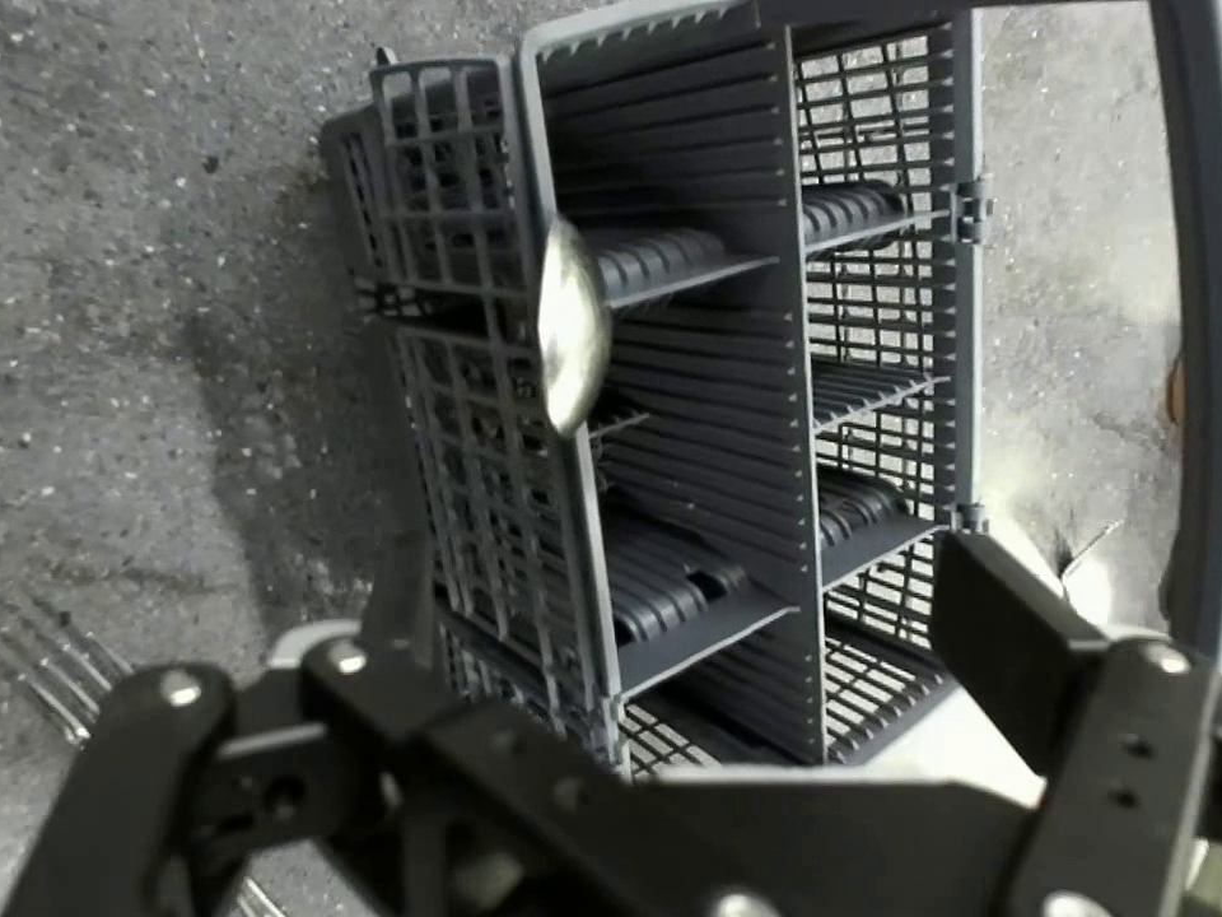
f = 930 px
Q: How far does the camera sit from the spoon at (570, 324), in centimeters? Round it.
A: 17
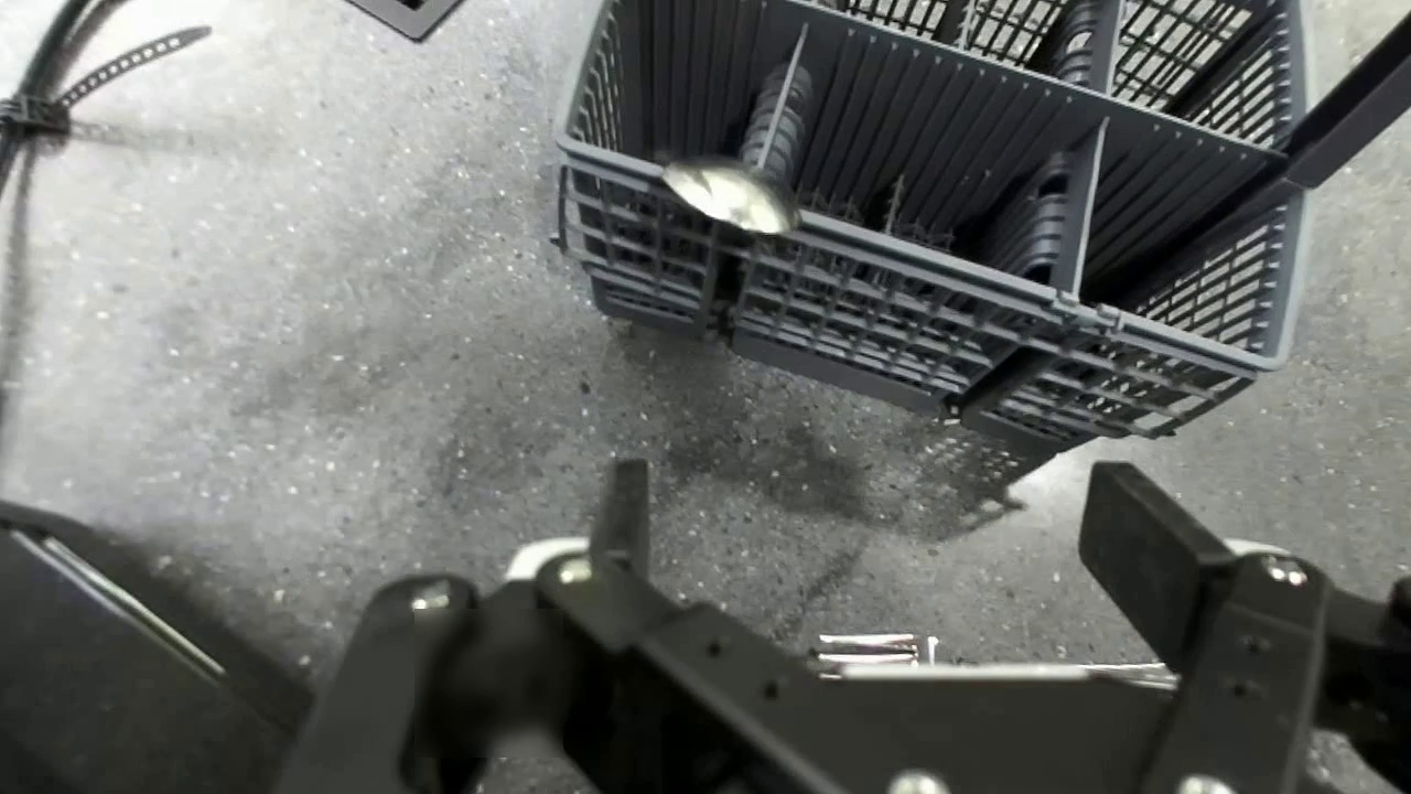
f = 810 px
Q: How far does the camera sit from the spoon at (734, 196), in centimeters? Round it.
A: 20
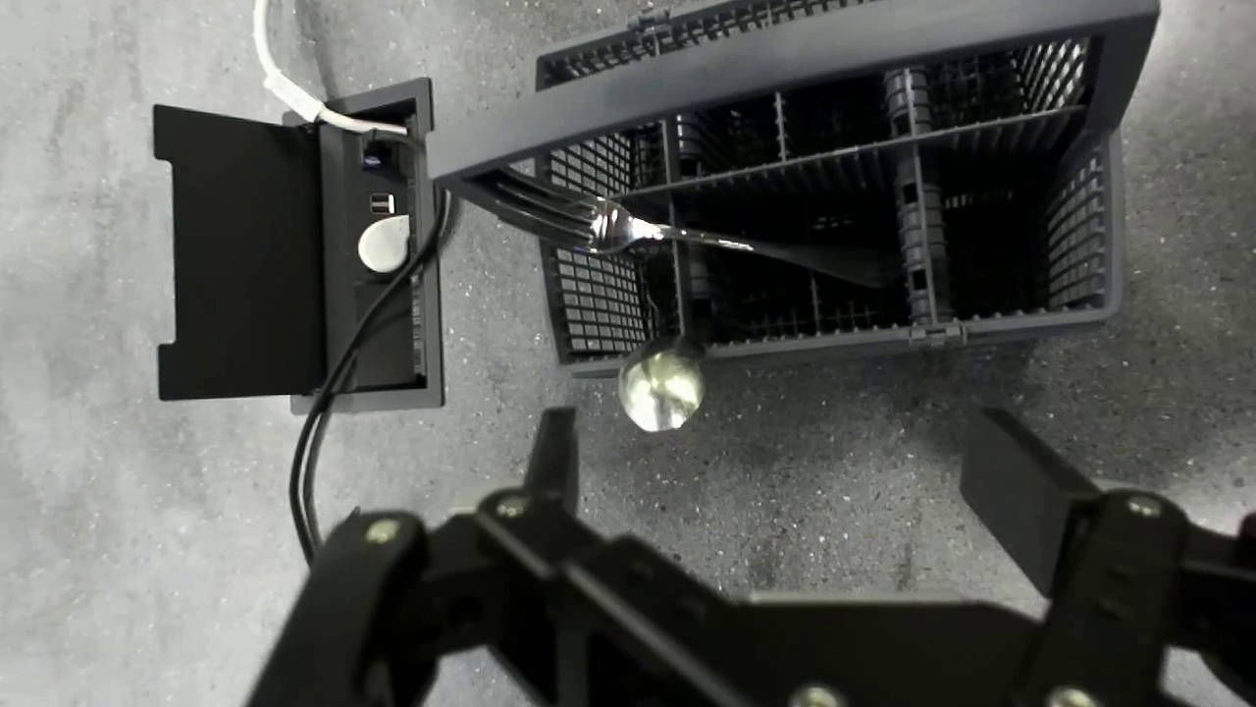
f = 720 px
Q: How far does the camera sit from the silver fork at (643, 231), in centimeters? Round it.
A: 31
